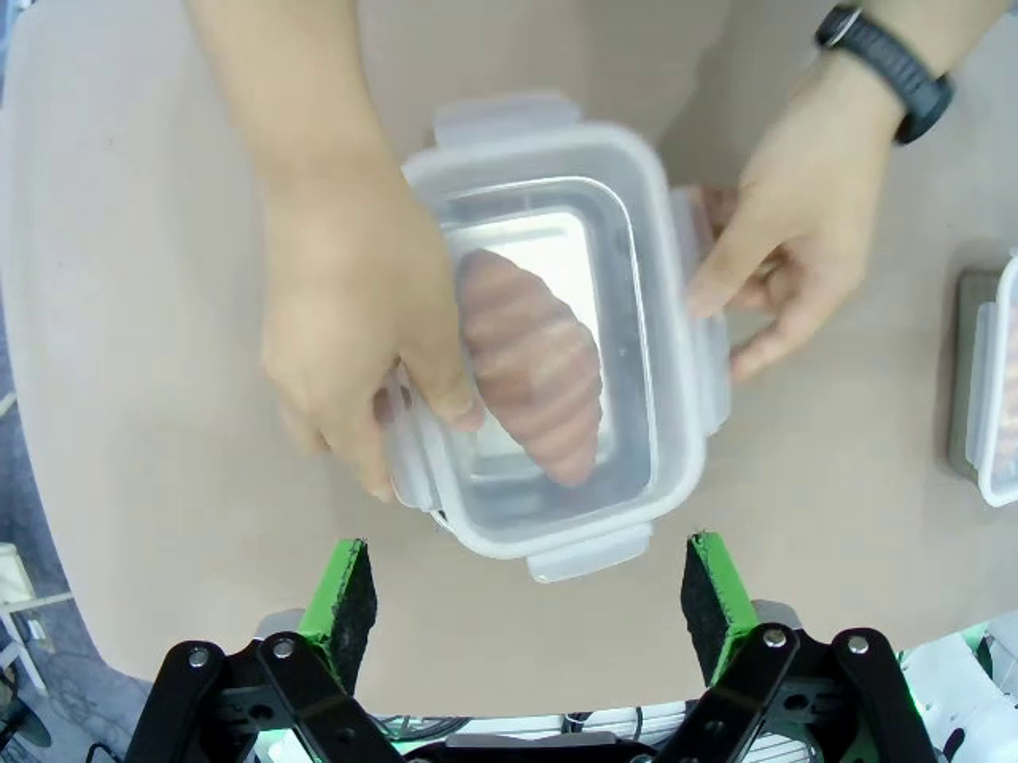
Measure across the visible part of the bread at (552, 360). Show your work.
Actual span ~ 6.0 cm
Edges: (478, 382), (596, 348)
Span in pixels = sqrt((596 - 478)**2 + (382 - 348)**2) = 123 px
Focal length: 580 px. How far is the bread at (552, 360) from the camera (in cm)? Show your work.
Distance from the camera = focal length * actual span / span in pixels = 580 * 6.0 / 123 = 28.3 cm
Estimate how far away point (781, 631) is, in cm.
9.0
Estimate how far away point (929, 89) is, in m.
0.163
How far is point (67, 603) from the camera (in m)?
1.391
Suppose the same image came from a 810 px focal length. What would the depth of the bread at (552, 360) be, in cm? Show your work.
Distance from the camera = focal length * actual span / span in pixels = 810 * 6.0 / 123 = 39.5 cm
